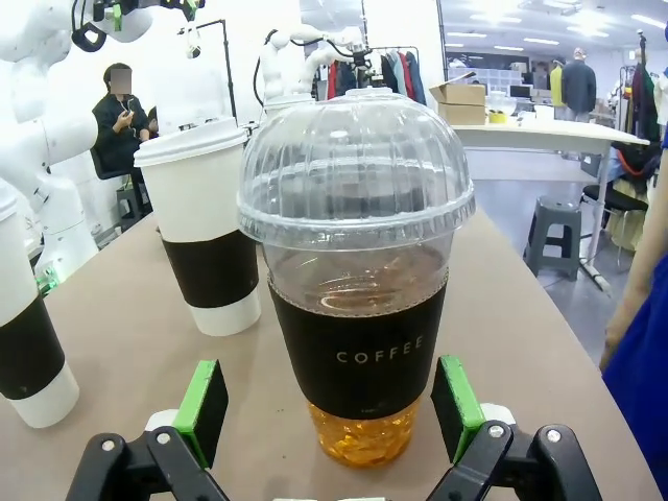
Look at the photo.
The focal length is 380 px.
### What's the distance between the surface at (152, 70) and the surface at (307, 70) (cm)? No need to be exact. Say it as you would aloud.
one hundred thirteen centimetres

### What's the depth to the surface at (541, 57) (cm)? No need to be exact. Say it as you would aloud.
four hundred forty-seven centimetres

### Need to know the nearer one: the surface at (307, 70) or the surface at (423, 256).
the surface at (423, 256)

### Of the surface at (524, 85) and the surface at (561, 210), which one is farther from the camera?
the surface at (524, 85)

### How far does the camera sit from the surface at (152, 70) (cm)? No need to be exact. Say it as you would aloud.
two hundred twenty-seven centimetres

